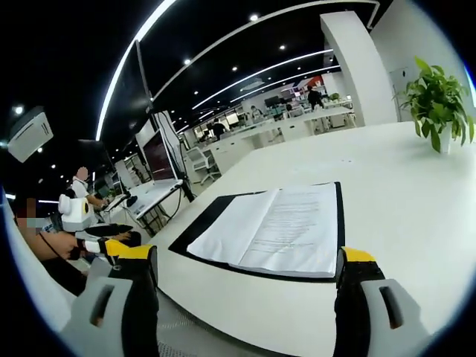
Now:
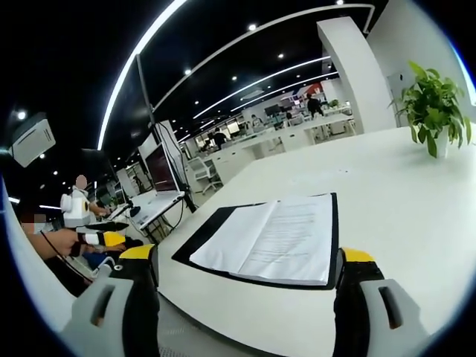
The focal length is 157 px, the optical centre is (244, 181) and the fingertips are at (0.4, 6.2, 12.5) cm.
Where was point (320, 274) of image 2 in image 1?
[327, 265]
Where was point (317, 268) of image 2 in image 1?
[325, 259]
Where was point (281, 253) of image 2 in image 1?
[285, 243]
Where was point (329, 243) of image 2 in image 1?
[335, 233]
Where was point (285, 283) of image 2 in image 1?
[290, 275]
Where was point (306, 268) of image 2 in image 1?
[312, 259]
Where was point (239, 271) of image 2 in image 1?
[240, 263]
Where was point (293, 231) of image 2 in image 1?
[297, 220]
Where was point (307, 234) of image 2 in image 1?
[311, 223]
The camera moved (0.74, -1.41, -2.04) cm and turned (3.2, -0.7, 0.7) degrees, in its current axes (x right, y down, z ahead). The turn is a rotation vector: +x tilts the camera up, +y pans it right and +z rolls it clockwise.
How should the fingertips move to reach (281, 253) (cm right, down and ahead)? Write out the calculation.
In image 1: (285, 243)
Lens distortion: small
Without the rotation = (285, 243) rotated by (-3.2, 0.7, -0.7) degrees = (289, 253)
Parallax in x = 289 - 281 = 8 px, too small to triangulate
Estimated depth ≈ 30.3 cm
Right of the camera ≈ 7.9 cm
Down from the camera ≈ 15.3 cm
From the fingertips = (right, down, depth) - fingertips = (7.9, 15.3, 30.3) - (0.4, 6.2, 12.5) = (7.5, 9.1, 17.8) cm
Between the fingers? no
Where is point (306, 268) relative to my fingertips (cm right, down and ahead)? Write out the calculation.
In image 1: (312, 259)
Lens distortion: too large to triangulate
Estimated depth ≈ 23.8 cm
Right of the camera ≈ 11.1 cm
Down from the camera ≈ 15.8 cm
From the fingertips = (right, down, depth) - fingertips = (11.1, 15.8, 23.8) - (0.4, 6.2, 12.5) = (10.7, 9.6, 11.3) cm
Between the fingers? no
